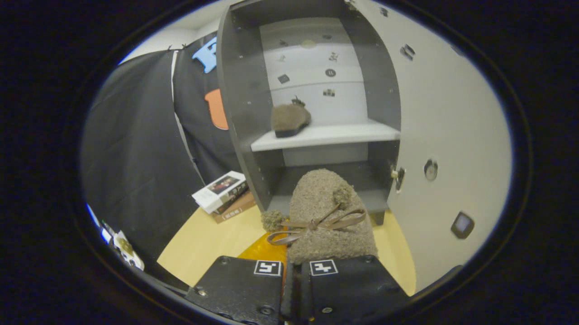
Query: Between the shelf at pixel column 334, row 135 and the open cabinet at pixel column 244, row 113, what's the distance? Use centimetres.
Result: 20.4
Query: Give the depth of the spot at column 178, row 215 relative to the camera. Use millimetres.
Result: 737
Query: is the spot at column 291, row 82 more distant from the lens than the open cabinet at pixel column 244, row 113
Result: yes
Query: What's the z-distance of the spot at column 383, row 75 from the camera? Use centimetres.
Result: 23.6
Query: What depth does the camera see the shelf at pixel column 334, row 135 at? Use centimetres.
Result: 28.2
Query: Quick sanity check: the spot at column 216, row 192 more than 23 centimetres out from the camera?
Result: yes
